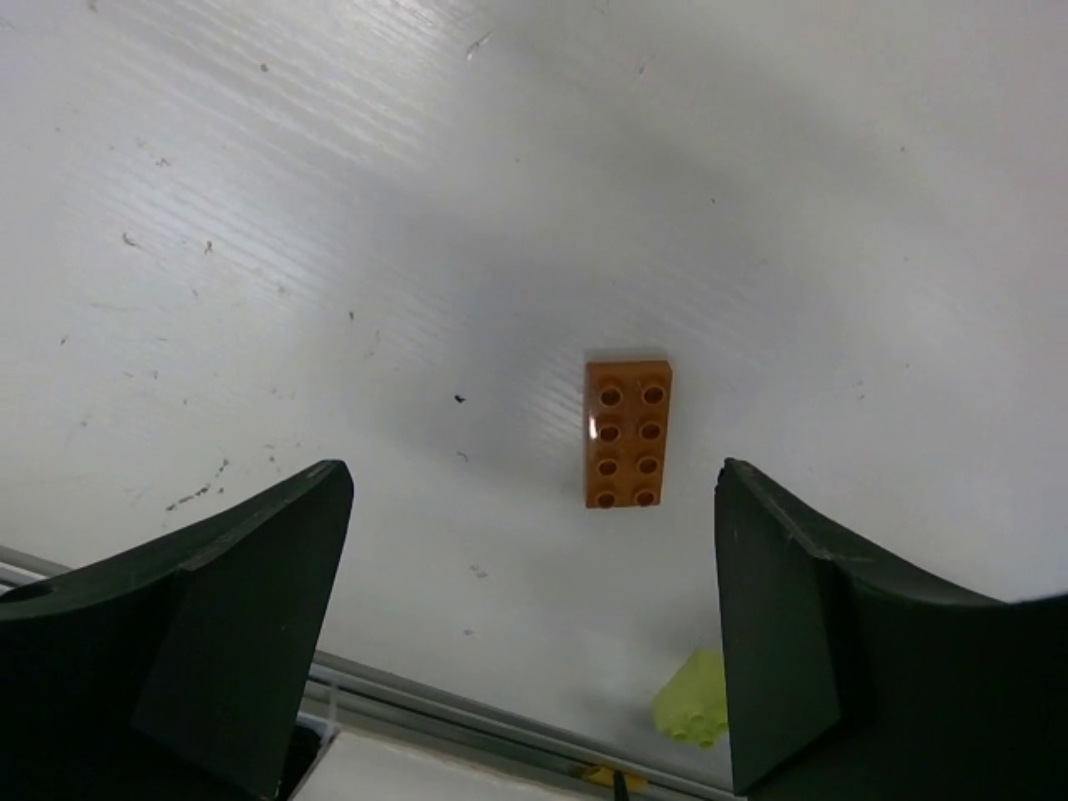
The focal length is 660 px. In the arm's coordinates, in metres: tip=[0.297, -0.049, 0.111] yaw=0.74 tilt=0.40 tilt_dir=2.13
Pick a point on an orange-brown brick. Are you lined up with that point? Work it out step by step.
Orange-brown brick: at (628, 392)
Spot straight below the gripper: (497, 321)
Gap right in the picture ~ 0.049 m
Gap up in the picture ~ -0.025 m
Picture right, in the arm's axes = (cos(yaw), sin(yaw)) = (cos(0.74), sin(0.74)) = (0.738, 0.674)
Picture up, in the arm's axes = (-sin(yaw), cos(yaw)) = (-0.674, 0.738)
Move = gap right * picture right + gap up * picture up = 0.049 * (0.738, 0.674) + (-0.025) * (-0.674, 0.738) = (0.053, 0.015) m
New position = tip + move = (0.297, -0.049) + (0.053, 0.015) = (0.350, -0.034) m
Length of the move = sqrt(0.053**2 + 0.015**2) = 0.055 m
Lined up (within 0.02 m)? 0.055 >= 0.02, so no
